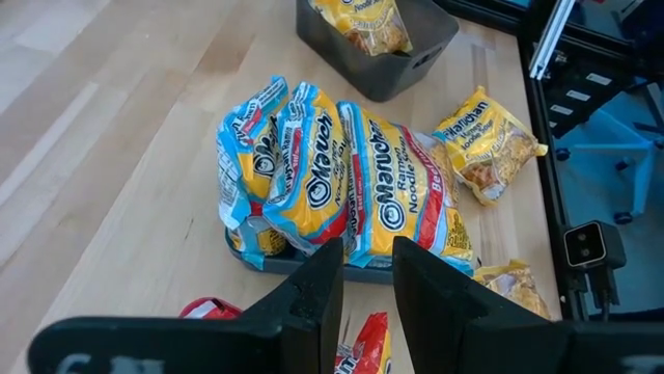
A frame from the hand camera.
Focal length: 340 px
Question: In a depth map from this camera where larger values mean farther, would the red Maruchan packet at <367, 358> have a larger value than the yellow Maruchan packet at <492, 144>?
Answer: no

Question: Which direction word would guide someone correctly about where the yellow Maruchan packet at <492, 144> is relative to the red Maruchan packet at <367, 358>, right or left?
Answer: right

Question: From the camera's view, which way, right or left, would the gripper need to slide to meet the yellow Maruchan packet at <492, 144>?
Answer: right

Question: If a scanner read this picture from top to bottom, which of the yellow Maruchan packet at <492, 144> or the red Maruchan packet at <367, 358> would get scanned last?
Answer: the red Maruchan packet

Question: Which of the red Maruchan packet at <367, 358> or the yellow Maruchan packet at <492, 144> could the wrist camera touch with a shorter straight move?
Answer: the red Maruchan packet

